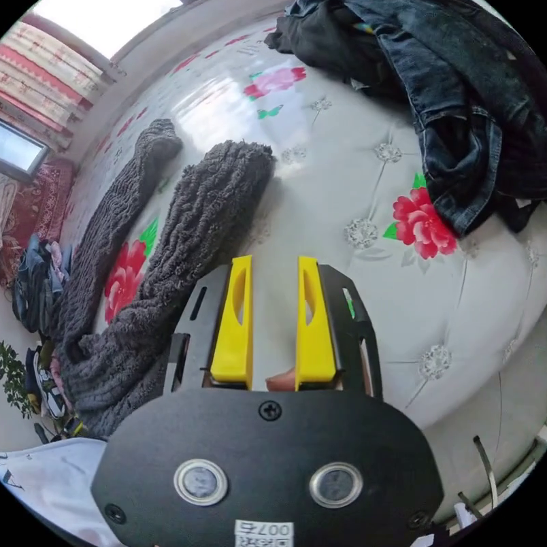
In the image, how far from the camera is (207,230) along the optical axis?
7.76 inches

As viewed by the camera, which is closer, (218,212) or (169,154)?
(218,212)

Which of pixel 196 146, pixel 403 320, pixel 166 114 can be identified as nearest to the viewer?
pixel 403 320

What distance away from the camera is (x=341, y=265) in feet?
0.62

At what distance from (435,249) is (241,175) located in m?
0.22

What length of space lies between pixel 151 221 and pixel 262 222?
9.37 inches

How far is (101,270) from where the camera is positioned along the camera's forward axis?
1.092 ft

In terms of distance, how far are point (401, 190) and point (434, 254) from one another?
0.259 ft

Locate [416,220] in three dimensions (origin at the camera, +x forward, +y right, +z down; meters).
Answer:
(0.169, 0.153, -0.053)

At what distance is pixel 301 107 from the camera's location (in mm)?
247

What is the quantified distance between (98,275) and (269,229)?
41.9 centimetres

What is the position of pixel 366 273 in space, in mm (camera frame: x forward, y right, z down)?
(179, 92, 0)

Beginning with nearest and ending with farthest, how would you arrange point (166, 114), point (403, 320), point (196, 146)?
point (403, 320) → point (196, 146) → point (166, 114)

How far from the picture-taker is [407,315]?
0.514 feet

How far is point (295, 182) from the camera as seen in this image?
22.4cm

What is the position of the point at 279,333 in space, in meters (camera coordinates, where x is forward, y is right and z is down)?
(0.195, 0.007, 0.062)

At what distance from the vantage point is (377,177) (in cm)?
19.0

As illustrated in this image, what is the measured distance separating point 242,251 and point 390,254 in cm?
16.4

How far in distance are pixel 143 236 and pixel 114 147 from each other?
0.82m

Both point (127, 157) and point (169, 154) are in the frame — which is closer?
point (169, 154)

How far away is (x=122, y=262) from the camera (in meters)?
0.33

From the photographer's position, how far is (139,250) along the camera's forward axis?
1.014 feet
